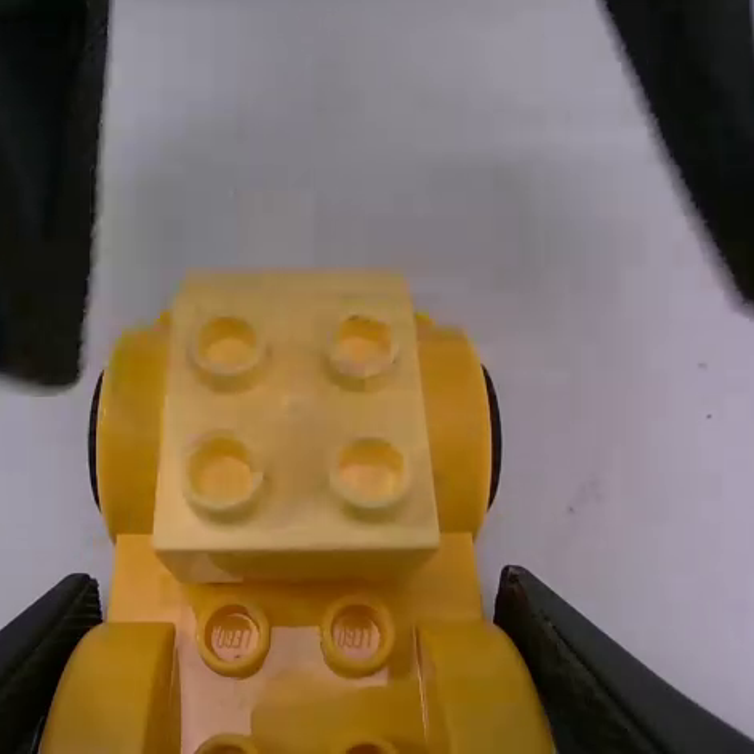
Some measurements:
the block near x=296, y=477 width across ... 32 millimeters
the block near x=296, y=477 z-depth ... 73 millimeters
